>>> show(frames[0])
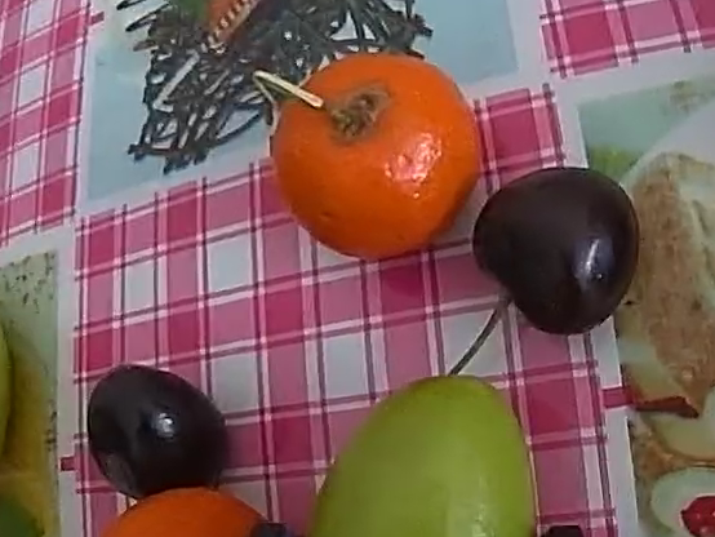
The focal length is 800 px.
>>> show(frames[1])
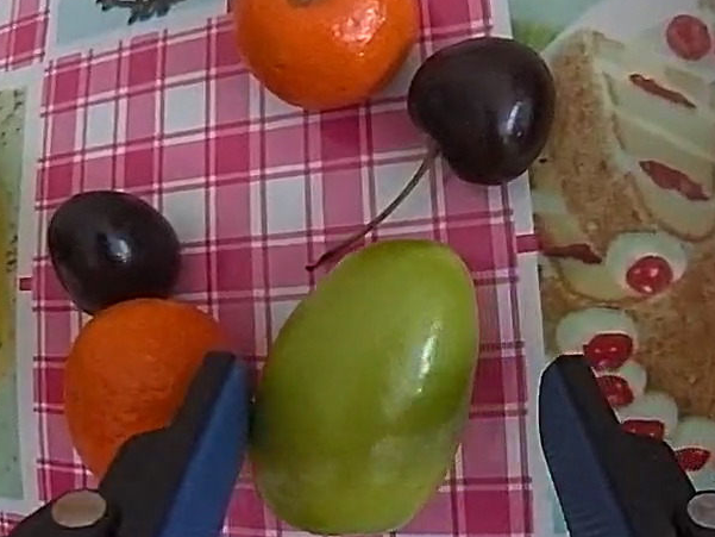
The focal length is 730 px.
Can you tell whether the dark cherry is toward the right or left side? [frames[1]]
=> left
